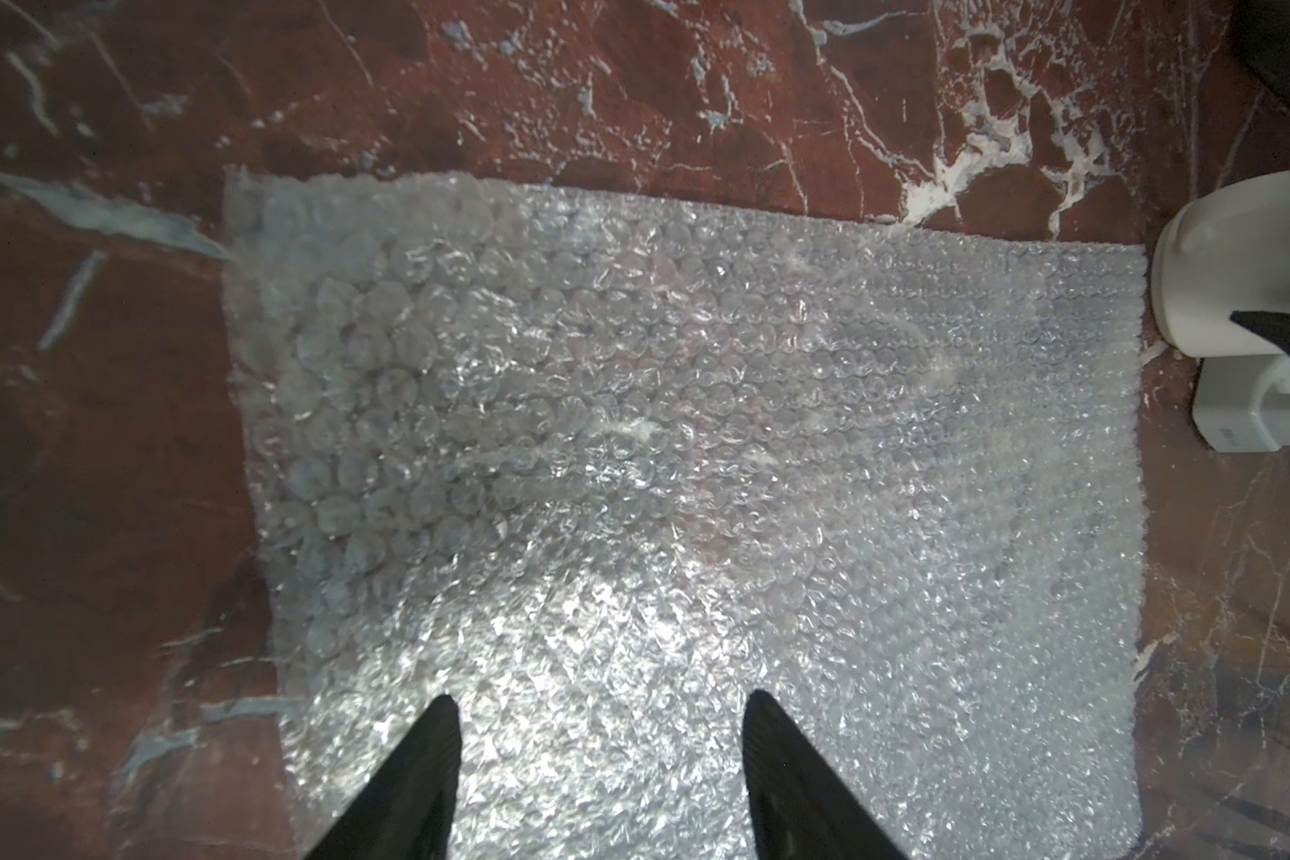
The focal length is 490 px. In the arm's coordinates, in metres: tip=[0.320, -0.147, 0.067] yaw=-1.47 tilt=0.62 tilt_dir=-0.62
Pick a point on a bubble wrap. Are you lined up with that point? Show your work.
Bubble wrap: at (657, 456)
Going straight down, the gripper lands at: (526, 618)
Gap right in the picture ≈ 0.044 m
Gap up in the picture ≈ 0.043 m
Picture right, in the arm's axes = (cos(yaw), sin(yaw)) = (cos(-1.47), sin(-1.47)) = (0.101, -0.995)
Picture up, in the arm's axes = (-sin(yaw), cos(yaw)) = (0.995, 0.101)
Move = gap right * picture right + gap up * picture up = 0.044 * (0.101, -0.995) + 0.043 * (0.995, 0.101) = (0.047, -0.039) m
Goal = tip + move = (0.320, -0.147) + (0.047, -0.039) = (0.367, -0.186) m
Distance to move = sqrt(0.047^2 + (-0.039)^2) = 0.061 m
Lined up (within 0.02 m)? 0.061 >= 0.02, so no
